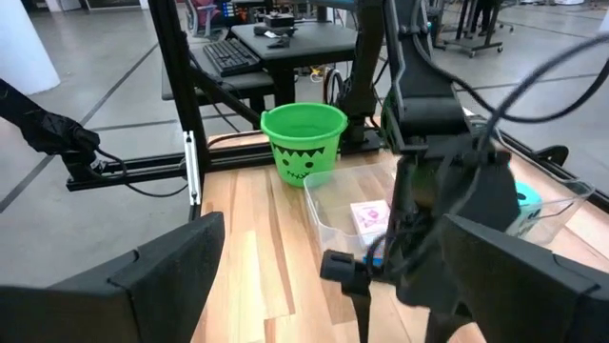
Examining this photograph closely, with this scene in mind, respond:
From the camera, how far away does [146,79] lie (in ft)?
12.590

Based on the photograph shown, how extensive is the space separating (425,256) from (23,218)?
2.481 metres

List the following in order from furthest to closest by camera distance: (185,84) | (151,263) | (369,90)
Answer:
1. (369,90)
2. (185,84)
3. (151,263)

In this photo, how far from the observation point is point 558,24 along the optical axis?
5409 millimetres

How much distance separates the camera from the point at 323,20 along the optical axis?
1468 mm

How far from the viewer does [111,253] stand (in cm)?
164.5

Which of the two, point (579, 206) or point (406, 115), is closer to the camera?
point (406, 115)

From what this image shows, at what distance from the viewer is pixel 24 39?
323.8 centimetres

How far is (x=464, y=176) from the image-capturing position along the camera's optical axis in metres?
0.234

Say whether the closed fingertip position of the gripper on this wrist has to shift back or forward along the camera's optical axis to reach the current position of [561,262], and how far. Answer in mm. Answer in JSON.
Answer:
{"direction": "back", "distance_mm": 39}

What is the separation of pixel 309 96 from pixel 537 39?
4581 mm

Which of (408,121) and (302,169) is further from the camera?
(302,169)

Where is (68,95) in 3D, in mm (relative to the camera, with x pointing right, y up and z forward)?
(-2621, 849, 3402)

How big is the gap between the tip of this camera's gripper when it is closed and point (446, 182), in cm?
15.8

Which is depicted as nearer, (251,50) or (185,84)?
(185,84)

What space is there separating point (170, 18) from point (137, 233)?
5.093 ft

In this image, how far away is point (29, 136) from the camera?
58.6 cm

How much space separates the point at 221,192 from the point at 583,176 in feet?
8.517

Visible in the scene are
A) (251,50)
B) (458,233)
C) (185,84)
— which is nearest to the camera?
(458,233)

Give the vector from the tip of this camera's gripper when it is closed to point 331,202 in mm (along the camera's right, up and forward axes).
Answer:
(44, -41, 497)

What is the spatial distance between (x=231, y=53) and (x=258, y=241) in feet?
2.981

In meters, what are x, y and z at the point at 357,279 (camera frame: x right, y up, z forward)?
(0.053, -0.105, 0.303)

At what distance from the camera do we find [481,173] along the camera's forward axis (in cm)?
22.8

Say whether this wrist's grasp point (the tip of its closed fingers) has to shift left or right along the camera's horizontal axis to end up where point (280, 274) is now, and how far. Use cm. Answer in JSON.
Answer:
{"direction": "left", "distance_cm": 4.6}

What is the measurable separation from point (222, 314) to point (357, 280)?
21.8 cm

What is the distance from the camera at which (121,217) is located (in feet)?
6.169

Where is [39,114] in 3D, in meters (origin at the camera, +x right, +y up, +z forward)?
(-0.505, 0.110, 0.585)
